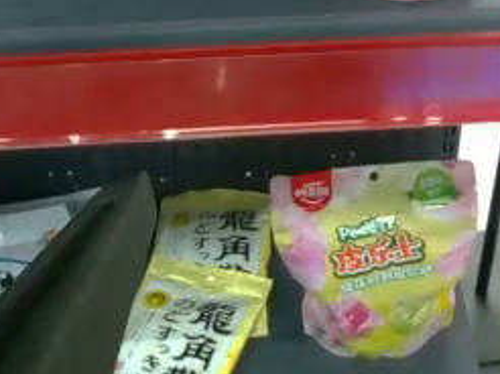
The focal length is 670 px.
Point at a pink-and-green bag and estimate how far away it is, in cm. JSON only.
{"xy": [389, 261], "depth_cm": 56.0}
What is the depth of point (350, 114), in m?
0.297
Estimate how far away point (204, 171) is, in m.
0.745
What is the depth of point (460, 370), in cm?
62.7
